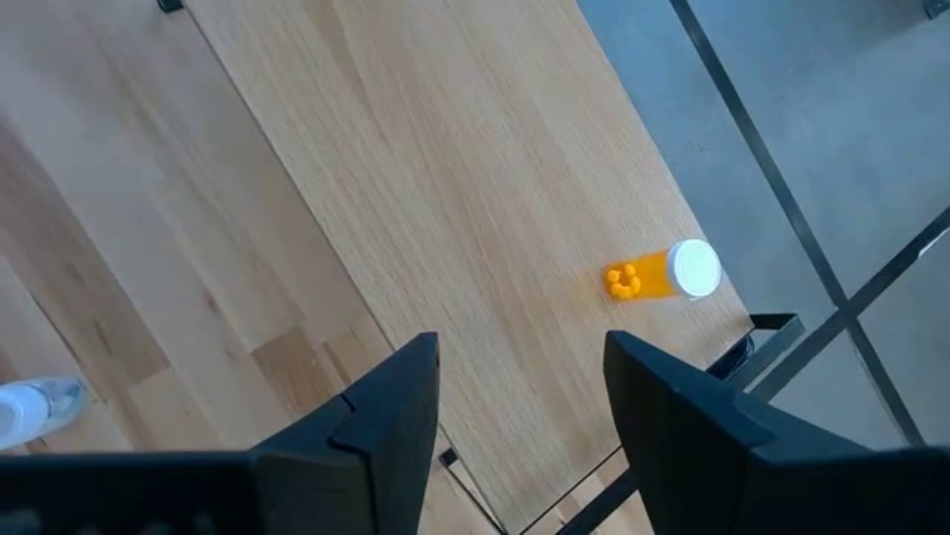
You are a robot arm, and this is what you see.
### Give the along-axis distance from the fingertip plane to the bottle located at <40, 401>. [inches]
~4.7 in

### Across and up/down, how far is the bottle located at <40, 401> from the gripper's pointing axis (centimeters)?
Left 25.3 cm and down 10.4 cm

